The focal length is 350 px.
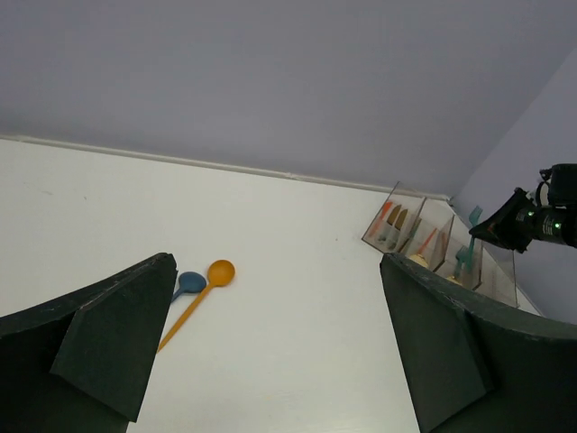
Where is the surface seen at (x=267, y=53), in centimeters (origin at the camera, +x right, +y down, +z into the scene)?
(-4.5, -32.0, 66.9)

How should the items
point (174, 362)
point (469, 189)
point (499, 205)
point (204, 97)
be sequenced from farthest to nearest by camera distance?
point (469, 189), point (499, 205), point (204, 97), point (174, 362)

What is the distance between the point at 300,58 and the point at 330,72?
0.238ft

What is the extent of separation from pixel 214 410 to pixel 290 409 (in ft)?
0.31

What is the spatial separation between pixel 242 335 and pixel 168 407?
0.428ft

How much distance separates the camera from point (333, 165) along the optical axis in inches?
35.47

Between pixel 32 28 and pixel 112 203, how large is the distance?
0.986 feet

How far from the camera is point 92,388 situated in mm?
90

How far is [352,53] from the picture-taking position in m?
0.71

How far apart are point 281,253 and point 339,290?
0.396 feet

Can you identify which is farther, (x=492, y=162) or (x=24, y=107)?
(x=492, y=162)

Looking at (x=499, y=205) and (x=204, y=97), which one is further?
(x=499, y=205)

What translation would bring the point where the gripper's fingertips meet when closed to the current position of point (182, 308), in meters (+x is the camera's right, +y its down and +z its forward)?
(-0.145, 0.104, 0.341)

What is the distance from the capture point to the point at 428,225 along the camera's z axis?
2.917 ft

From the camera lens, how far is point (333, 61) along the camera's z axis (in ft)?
2.33

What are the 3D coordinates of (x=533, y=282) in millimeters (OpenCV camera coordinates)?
(592, 149, 853)

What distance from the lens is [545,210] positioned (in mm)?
551

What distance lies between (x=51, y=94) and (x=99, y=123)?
0.09 m

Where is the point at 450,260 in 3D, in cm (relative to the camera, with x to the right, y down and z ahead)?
(37.0, 8.9, 81.5)

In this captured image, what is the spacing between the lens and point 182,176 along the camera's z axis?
2.331 feet

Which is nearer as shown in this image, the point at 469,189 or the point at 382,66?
the point at 382,66

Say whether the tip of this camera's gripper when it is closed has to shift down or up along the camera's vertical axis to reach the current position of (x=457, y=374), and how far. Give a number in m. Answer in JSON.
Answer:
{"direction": "down", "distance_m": 0.021}

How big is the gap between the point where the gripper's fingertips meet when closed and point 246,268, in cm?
44.4

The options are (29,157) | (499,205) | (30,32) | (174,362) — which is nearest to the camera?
(174,362)

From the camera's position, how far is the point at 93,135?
704 millimetres

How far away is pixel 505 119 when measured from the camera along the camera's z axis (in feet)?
3.01

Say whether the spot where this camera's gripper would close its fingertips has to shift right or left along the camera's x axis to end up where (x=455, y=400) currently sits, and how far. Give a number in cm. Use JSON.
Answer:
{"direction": "right", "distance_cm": 4.6}
